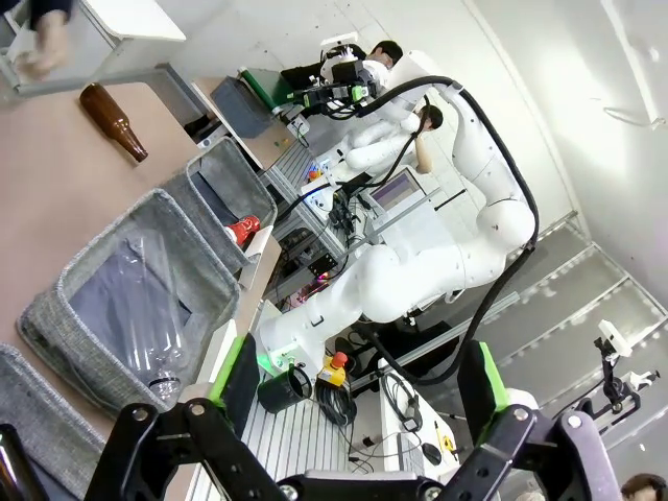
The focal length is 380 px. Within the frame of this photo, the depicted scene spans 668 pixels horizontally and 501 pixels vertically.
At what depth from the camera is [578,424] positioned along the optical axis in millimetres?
83

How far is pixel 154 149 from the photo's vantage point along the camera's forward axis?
76.5 centimetres

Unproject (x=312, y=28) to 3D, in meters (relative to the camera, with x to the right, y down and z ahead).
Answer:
(-0.085, -1.496, 2.154)

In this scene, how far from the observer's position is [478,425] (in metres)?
0.111

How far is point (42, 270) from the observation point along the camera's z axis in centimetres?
39.8

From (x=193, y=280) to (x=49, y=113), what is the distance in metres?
0.420

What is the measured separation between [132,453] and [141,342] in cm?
43.6

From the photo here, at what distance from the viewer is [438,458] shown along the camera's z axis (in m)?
1.004

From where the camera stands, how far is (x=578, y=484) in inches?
2.63

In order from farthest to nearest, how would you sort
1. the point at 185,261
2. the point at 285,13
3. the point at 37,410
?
the point at 285,13 > the point at 185,261 > the point at 37,410

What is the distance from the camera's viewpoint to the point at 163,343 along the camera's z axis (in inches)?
19.30

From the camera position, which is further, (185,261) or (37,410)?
(185,261)

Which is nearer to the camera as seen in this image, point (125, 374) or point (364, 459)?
point (125, 374)

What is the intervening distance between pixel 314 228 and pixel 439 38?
5.982 feet

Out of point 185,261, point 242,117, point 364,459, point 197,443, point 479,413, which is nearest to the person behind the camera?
point 197,443

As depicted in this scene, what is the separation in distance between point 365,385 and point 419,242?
2.140 feet

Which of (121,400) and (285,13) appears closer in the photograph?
(121,400)

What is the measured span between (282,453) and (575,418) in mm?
736

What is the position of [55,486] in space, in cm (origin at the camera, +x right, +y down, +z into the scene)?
(-24.7, 20.9, 23.6)

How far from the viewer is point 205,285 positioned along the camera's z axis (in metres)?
0.545

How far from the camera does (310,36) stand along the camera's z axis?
2.181 meters

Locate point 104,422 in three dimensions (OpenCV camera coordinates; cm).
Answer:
(-24.9, 18.5, 35.0)

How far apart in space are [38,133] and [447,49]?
244.3 cm
